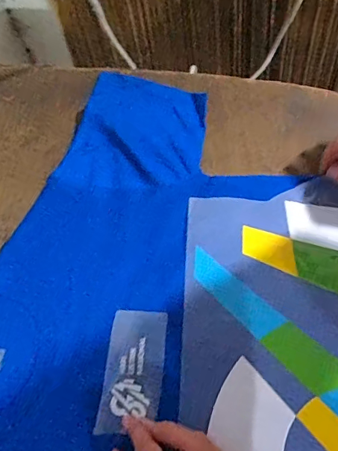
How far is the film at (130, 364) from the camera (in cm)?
47.6
